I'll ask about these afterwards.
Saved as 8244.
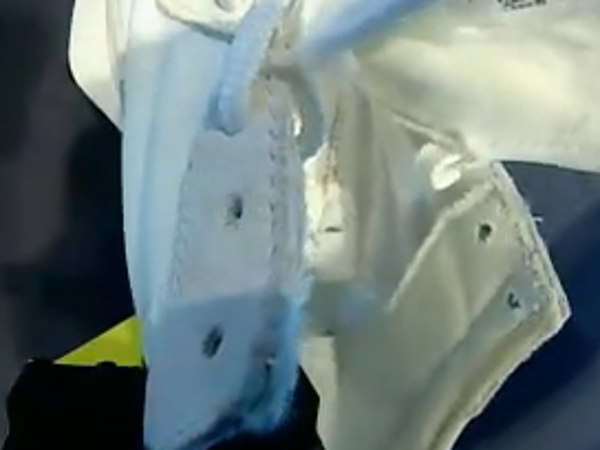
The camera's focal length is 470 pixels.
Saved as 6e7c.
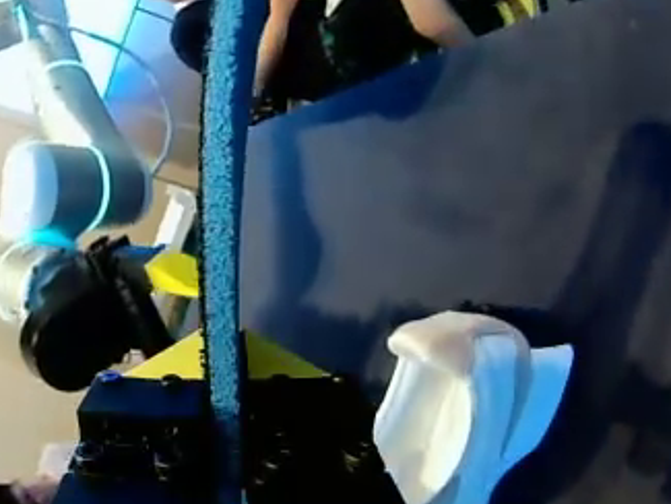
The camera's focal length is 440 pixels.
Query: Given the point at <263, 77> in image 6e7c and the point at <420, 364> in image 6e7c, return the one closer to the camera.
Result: The point at <420, 364> in image 6e7c
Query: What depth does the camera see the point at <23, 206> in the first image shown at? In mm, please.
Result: About 196 millimeters
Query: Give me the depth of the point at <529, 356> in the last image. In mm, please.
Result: About 248 millimeters
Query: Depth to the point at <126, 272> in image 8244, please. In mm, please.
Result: About 209 millimeters
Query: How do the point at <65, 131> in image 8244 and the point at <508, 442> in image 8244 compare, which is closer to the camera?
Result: The point at <65, 131> in image 8244
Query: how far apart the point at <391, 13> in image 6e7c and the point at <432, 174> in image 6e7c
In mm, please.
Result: About 830 millimeters
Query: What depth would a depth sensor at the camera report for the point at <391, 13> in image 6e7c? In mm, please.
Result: About 1049 millimeters
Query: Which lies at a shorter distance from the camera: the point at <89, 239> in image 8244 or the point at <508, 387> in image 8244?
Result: The point at <89, 239> in image 8244
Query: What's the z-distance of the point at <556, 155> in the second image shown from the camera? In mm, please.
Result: About 308 millimeters
